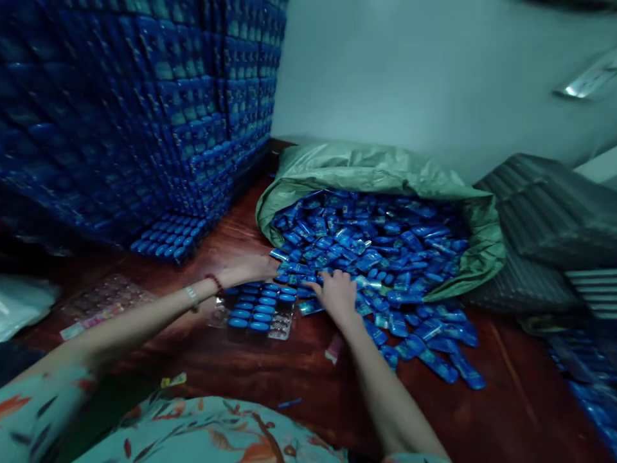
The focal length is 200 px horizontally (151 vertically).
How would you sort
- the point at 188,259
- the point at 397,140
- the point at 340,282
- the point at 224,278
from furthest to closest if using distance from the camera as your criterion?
1. the point at 397,140
2. the point at 188,259
3. the point at 340,282
4. the point at 224,278

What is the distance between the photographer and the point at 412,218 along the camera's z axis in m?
0.566

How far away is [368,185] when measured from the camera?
475mm

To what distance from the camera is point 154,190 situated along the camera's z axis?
18.37 inches

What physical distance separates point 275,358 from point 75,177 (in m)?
0.546

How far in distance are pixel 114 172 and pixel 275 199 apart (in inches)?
12.85

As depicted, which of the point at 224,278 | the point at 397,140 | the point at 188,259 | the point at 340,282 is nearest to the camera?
the point at 224,278

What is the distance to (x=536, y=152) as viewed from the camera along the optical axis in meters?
0.830

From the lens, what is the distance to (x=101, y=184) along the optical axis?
1.042 ft

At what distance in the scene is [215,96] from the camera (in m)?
0.382

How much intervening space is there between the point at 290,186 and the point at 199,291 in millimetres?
343

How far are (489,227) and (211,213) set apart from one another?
2.162 ft

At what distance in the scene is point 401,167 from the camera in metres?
0.578

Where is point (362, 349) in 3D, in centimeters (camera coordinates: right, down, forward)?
(8.2, 24.4, 33.3)

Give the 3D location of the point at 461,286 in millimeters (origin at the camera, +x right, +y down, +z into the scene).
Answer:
(336, 162, 504)

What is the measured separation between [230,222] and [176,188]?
0.215 metres

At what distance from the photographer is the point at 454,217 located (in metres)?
0.579

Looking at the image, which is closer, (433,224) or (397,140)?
(433,224)

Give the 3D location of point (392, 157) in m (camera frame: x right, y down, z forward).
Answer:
(0.228, -0.276, 0.598)

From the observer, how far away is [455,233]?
0.583 m

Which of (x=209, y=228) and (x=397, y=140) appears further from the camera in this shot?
(x=397, y=140)

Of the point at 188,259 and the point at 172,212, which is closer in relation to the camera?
the point at 188,259

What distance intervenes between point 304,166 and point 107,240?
52.3 centimetres
